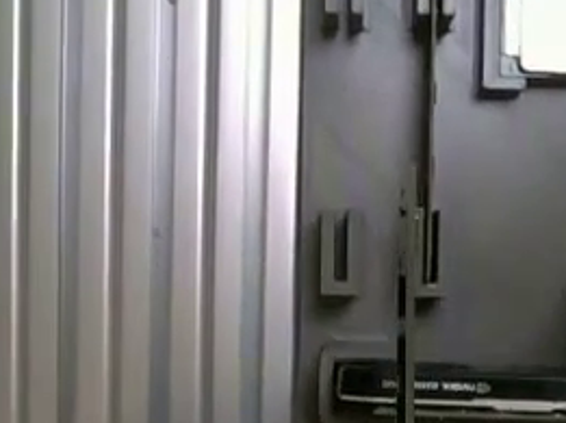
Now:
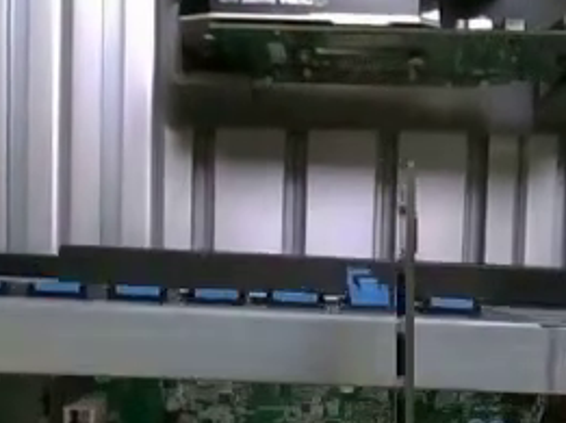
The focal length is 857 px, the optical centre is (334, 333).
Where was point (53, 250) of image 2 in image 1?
out of view
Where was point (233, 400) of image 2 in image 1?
out of view
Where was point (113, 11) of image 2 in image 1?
[254, 319]
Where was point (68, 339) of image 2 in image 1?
out of view
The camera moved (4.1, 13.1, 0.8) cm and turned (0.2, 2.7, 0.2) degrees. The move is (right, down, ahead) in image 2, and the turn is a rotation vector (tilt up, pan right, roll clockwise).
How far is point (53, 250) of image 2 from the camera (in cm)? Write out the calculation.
In image 1: out of view, so can't triangulate
Depth by eye ≈ 36.2 cm
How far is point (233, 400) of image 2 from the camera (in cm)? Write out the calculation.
In image 1: out of view, so can't triangulate
Depth by eye ≈ 35.5 cm
